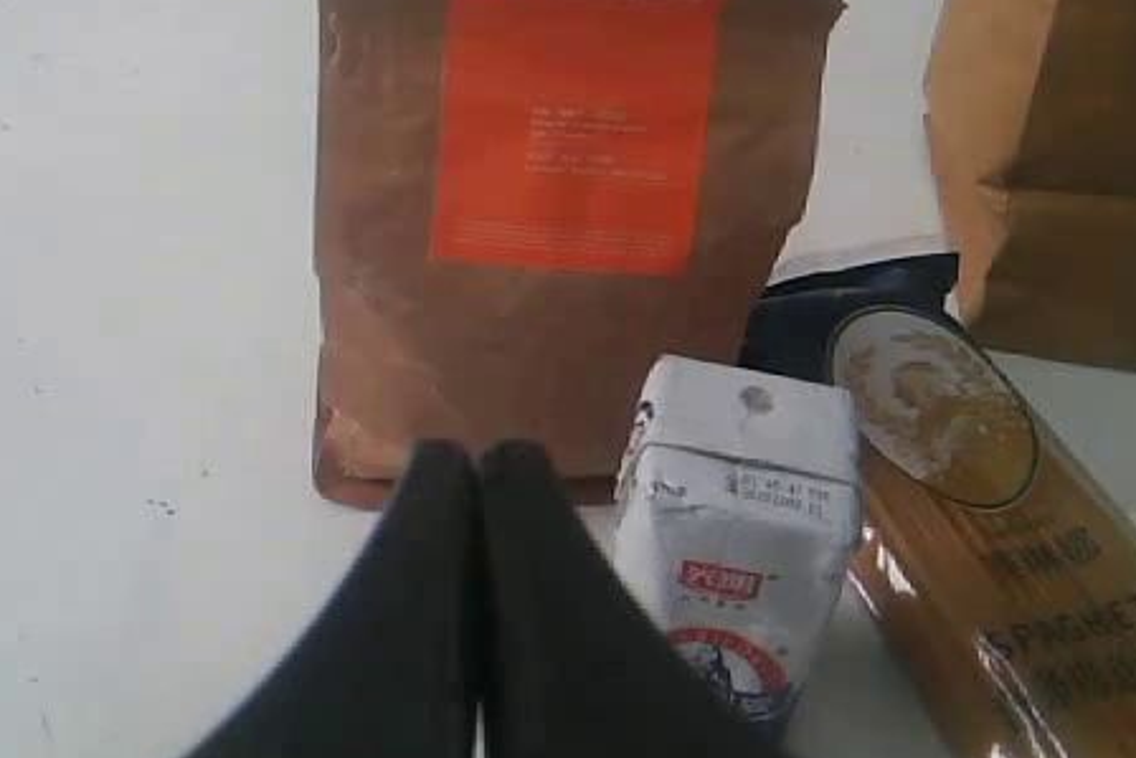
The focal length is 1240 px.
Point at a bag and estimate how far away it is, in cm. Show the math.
Pixel: (569, 130)
Edge pixels: (315, 219), (787, 228)
Size in the image = sqrt((787 - 315)**2 + (228 - 219)**2) = 472 px
Real size ~ 11.9 cm
Distance from the camera = focal length * real size / size in the image = 1240 * 11.9 / 472 = 31.3 cm
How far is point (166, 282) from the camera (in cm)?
44.1
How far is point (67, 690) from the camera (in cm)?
31.6
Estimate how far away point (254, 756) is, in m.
0.069
